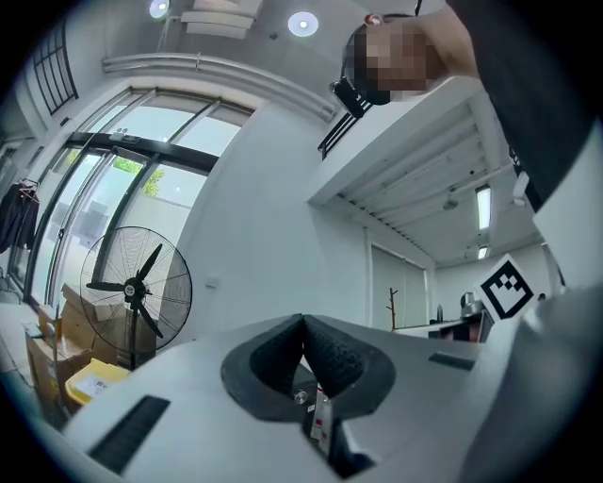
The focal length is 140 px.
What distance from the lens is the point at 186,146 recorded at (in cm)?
166.2

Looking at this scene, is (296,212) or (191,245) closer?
(191,245)

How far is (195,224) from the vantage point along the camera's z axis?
1207mm

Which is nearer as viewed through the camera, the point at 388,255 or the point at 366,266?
the point at 366,266

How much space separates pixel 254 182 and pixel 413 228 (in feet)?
11.018

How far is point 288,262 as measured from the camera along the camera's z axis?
5.262 feet

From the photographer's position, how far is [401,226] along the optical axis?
9.195 ft

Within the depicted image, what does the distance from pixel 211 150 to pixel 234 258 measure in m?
1.920

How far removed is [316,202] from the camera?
1.950 m

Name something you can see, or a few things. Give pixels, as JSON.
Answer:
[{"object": "standing fan", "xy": [138, 290]}]

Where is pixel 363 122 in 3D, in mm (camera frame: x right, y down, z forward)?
(633, -1246, 1155)

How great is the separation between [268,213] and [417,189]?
7.169 ft

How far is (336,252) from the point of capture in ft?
6.621

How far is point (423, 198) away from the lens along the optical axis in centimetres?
186.3

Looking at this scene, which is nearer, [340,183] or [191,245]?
[191,245]

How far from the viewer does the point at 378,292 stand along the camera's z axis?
7.969 ft

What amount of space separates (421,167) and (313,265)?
190.6cm

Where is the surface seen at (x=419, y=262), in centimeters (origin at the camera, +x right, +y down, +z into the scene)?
(363.1, 64.9, 365.0)
